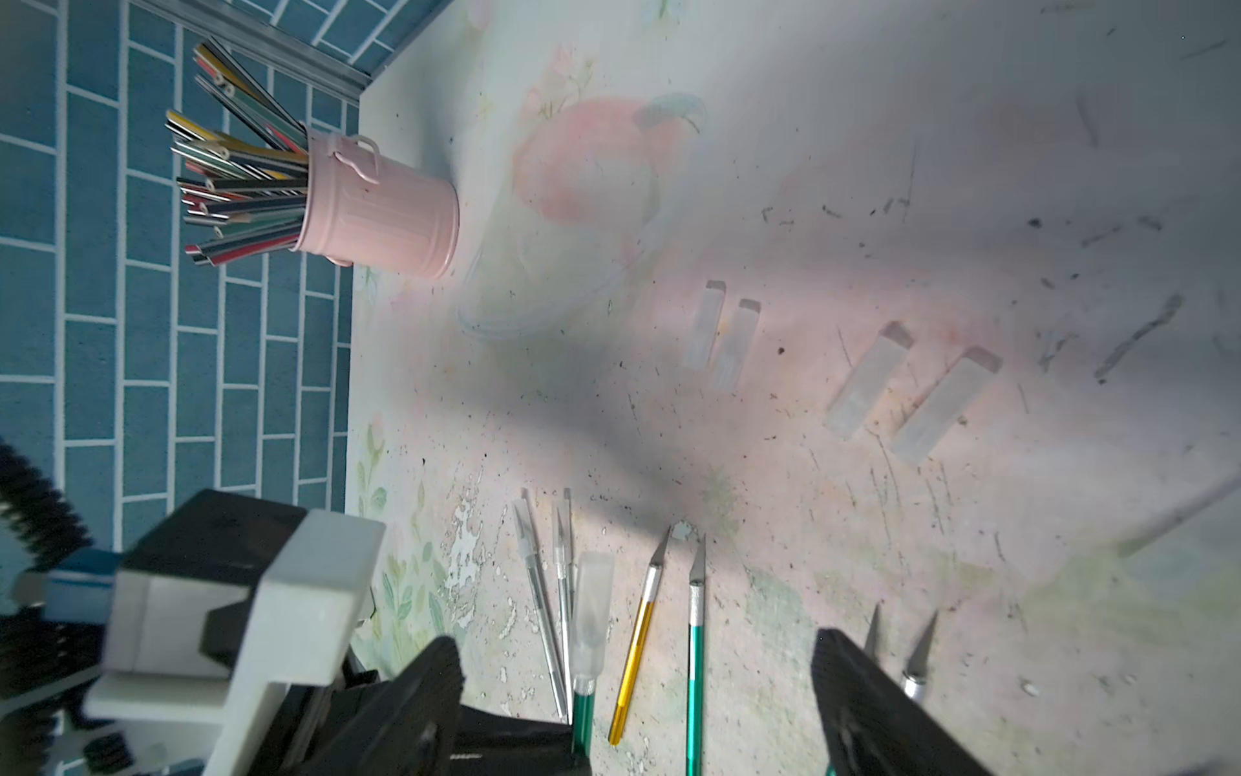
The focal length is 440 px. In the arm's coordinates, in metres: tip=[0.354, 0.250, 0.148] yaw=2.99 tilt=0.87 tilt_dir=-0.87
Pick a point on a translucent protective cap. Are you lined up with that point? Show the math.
Translucent protective cap: at (592, 602)
Going straight down, the gripper lands at: (829, 541)
Offset right in the image: about -0.143 m
Offset up in the image: about -0.057 m
Image right, in the arm's axes = (cos(yaw), sin(yaw)) = (cos(2.99), sin(2.99)) = (-0.989, 0.151)
Image up, in the arm's axes = (-sin(yaw), cos(yaw)) = (-0.151, -0.989)
Move = offset right * image right + offset up * image up = -0.143 * (-0.989, 0.151) + (-0.057) * (-0.151, -0.989) = (0.150, 0.035) m
New position = tip + move = (0.354, 0.250) + (0.150, 0.035) = (0.504, 0.285) m
Distance to move = sqrt(0.150^2 + 0.035^2) = 0.154 m
Lined up (within 0.02 m)? 0.154 >= 0.02, so no
